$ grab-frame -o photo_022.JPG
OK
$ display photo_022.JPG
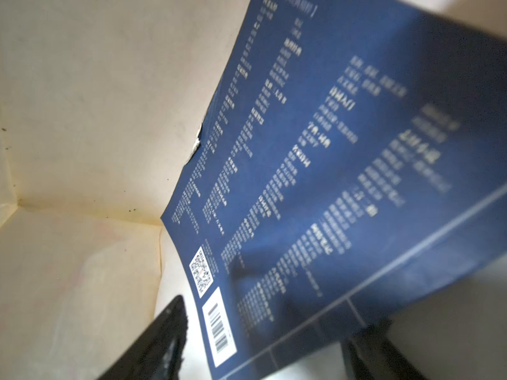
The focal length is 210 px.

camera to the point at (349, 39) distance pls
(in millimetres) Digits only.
79
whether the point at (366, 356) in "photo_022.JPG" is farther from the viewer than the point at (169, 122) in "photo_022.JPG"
no
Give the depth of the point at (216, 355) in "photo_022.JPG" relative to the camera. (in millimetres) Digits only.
128
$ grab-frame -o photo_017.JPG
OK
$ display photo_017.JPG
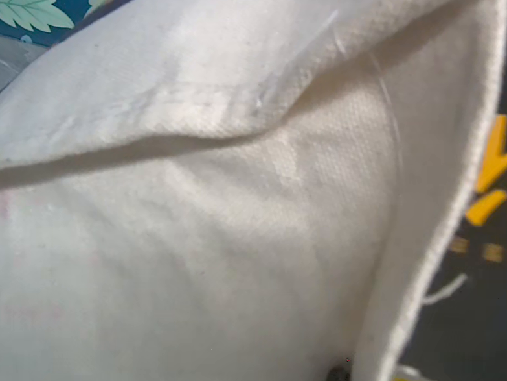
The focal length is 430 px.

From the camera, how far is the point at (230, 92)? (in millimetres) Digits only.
96
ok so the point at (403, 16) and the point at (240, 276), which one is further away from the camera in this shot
point at (240, 276)
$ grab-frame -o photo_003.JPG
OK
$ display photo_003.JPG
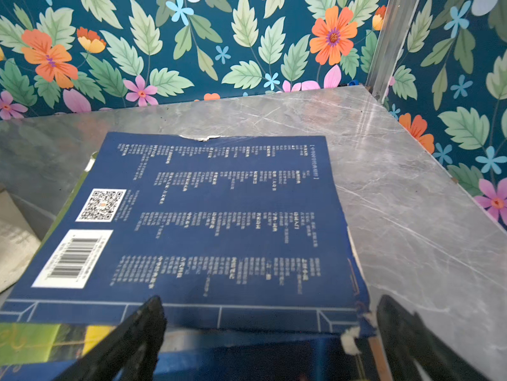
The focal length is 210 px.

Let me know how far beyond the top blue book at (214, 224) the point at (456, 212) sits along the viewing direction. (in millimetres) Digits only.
75
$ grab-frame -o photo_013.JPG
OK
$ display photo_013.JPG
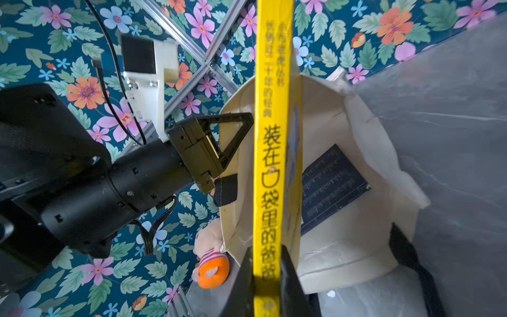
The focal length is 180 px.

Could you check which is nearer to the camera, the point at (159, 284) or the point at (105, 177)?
point at (105, 177)
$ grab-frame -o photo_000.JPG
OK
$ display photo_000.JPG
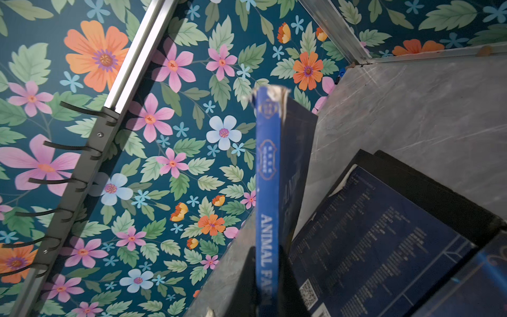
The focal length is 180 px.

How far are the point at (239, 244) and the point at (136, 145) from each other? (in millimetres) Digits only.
343
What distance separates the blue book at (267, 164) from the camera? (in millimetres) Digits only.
60
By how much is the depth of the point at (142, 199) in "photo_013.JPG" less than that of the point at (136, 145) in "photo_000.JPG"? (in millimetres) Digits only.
227
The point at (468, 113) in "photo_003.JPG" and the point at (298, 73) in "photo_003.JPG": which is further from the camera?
point at (298, 73) in "photo_003.JPG"
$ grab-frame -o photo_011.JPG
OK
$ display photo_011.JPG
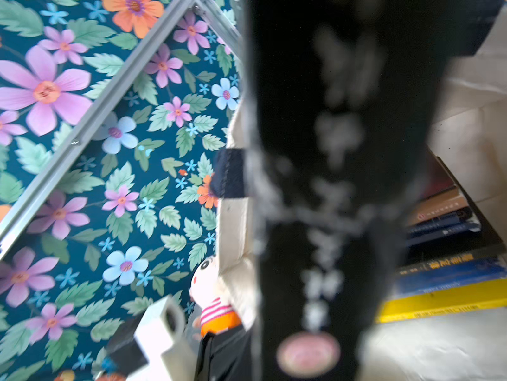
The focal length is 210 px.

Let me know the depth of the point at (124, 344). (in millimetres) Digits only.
189
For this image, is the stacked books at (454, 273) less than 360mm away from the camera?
yes
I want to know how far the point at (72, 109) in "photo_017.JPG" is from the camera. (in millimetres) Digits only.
124
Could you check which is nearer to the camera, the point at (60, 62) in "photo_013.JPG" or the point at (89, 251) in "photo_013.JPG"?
point at (89, 251) in "photo_013.JPG"
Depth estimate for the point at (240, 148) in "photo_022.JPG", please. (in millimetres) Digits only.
124
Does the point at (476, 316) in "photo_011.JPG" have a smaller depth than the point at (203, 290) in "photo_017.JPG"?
no
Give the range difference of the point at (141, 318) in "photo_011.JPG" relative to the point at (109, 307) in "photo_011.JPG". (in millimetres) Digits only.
-373
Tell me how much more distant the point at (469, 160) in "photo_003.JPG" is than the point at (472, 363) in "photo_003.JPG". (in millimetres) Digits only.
123
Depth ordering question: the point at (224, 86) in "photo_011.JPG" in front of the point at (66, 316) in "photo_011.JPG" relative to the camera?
no
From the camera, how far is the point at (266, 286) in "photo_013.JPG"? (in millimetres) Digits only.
70
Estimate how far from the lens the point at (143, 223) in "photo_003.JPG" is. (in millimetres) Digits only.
145
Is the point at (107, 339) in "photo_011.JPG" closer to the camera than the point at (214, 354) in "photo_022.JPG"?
no
